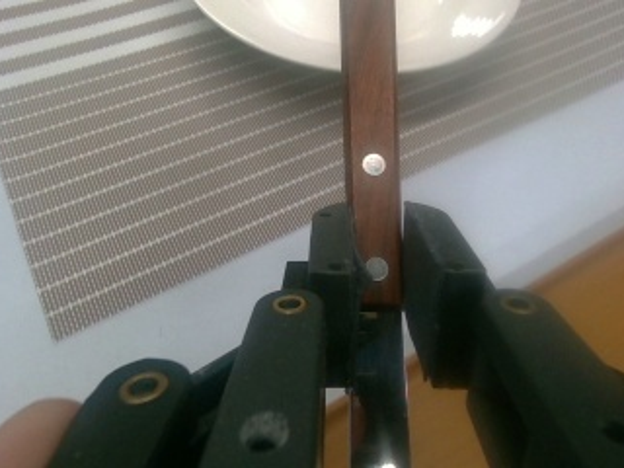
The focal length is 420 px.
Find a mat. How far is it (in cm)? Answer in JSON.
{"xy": [164, 155], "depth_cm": 22.1}
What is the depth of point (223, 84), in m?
0.246
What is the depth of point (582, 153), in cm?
24.6
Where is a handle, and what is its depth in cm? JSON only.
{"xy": [371, 147], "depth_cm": 10.3}
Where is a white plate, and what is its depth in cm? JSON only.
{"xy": [305, 28], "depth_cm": 26.8}
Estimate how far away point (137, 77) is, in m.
0.244
